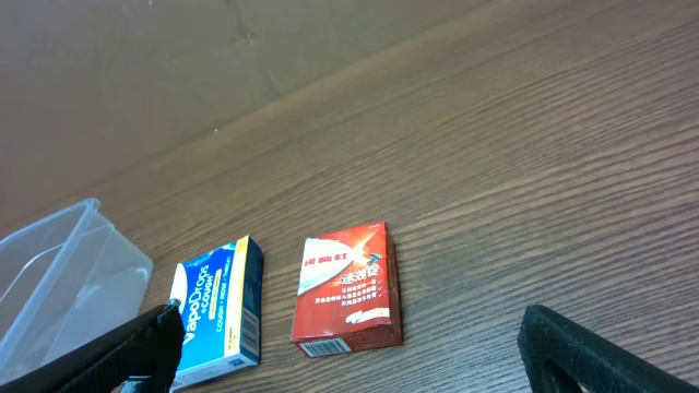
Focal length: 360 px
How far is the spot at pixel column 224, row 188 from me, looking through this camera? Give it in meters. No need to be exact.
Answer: 0.48 m
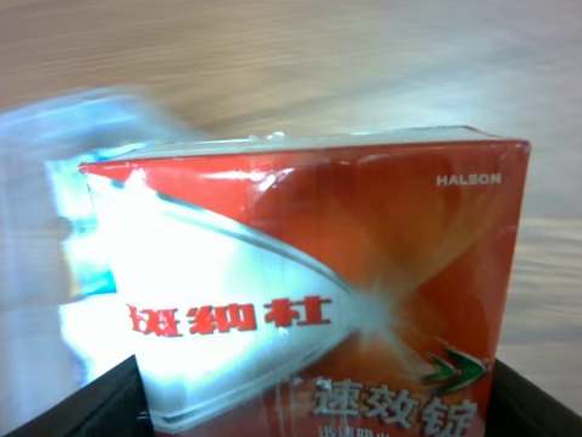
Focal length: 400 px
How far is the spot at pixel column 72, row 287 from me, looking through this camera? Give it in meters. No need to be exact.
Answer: 0.38 m
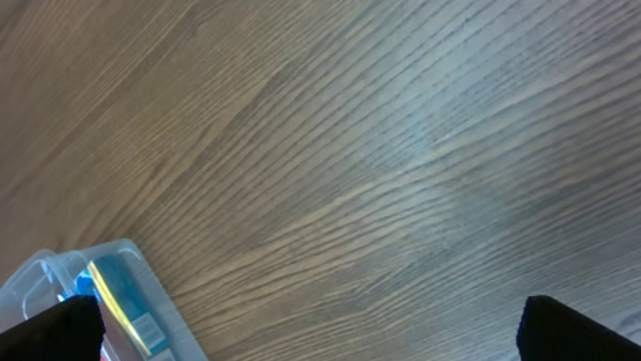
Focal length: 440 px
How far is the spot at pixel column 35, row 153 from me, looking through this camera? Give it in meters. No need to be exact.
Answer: 0.51 m
